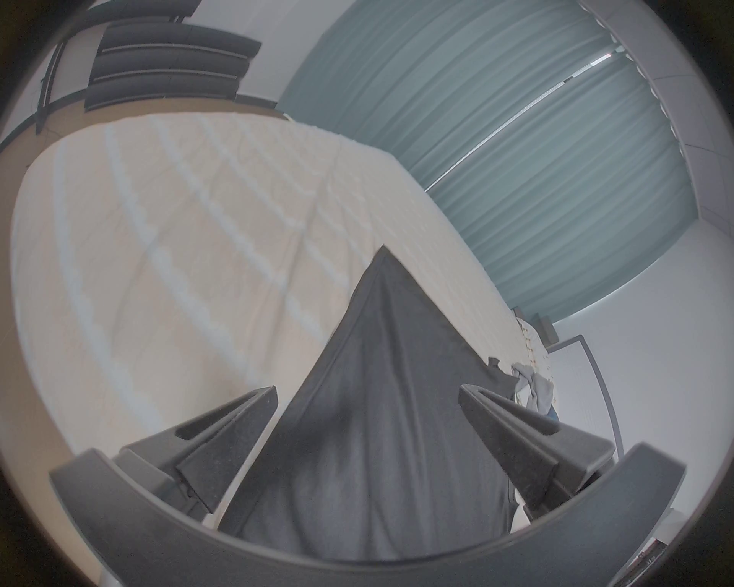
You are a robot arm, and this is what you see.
Operator: I want to know how far the spot at pixel 364,252 is from the camera. Answer in millimetres. Digits only.
Robot: 314
Operator: I'm checking: the spot at pixel 207,340 further than 63 millimeters from the camera?
Robot: Yes
Operator: If I'm looking through this camera, how far away is the spot at pixel 273,216 in millimetres? Digits only.
Robot: 223
Operator: Is the gap between the camera and the spot at pixel 408,274 smaller than 800 millimeters?
Robot: Yes
Operator: Depth check: is the spot at pixel 240,297 in front of the spot at pixel 518,295 from the camera's point of view?
Robot: Yes
Operator: Find the depth of the spot at pixel 485,130. Answer in millimetres. Digits only.
Robot: 984
